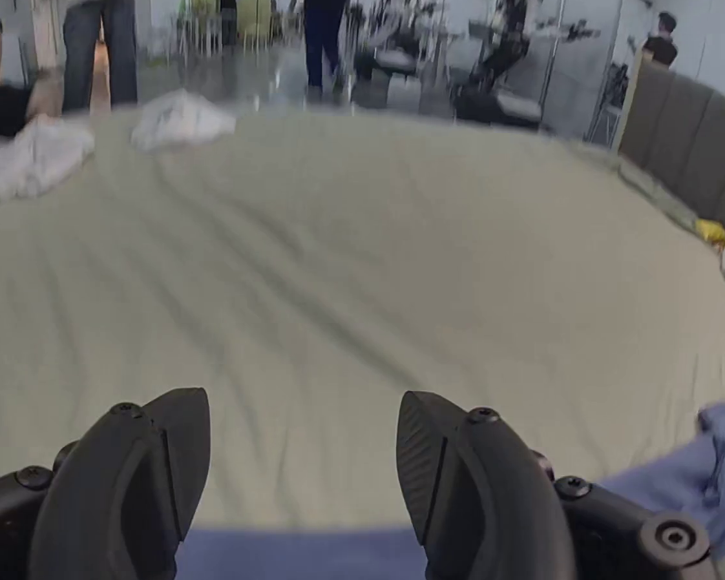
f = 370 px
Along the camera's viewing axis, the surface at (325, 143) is 29 inches out.
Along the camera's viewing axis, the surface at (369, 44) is 135 inches out.
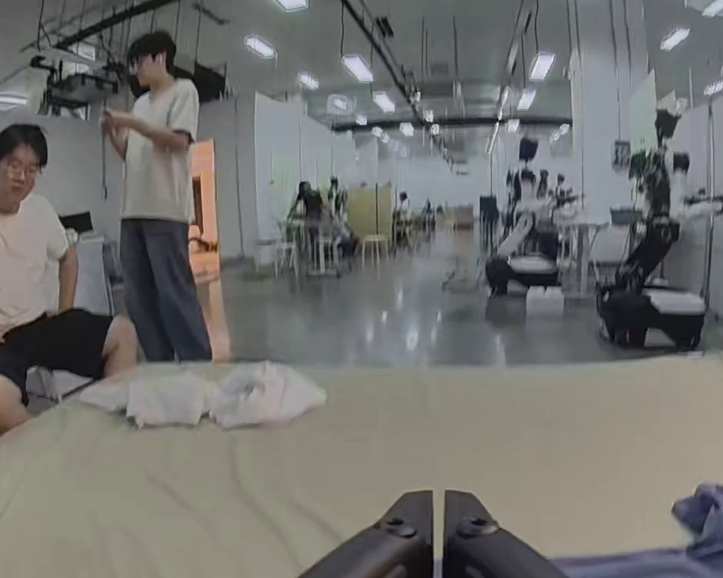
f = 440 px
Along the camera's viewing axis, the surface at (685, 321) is 84 inches out.
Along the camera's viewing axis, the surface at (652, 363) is 35 inches out.
